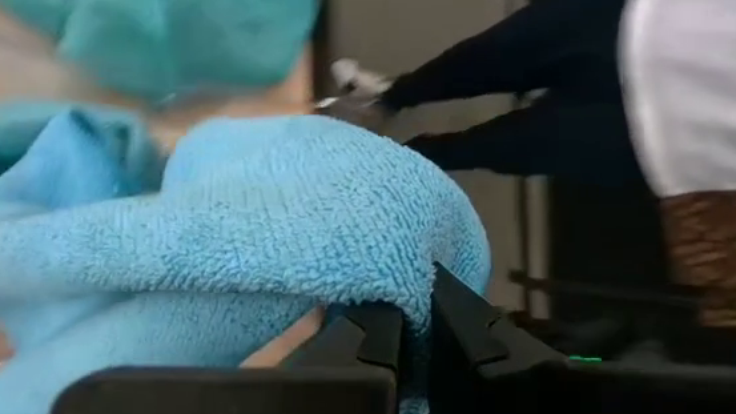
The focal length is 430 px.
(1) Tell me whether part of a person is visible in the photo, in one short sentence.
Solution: Yes, part of a person can be seen.
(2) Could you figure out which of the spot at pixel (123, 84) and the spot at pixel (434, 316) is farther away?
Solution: spot at pixel (123, 84)
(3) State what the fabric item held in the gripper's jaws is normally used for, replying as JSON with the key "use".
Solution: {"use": "drying or wiping things"}
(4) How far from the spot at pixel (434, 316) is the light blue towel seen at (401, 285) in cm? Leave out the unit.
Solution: 0.9
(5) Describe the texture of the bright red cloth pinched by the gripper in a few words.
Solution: The cloth is light blue, not red; it's fuzzy.
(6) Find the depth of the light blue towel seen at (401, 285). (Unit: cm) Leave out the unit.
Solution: 8.3
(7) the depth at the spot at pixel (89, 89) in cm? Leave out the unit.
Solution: 29.6
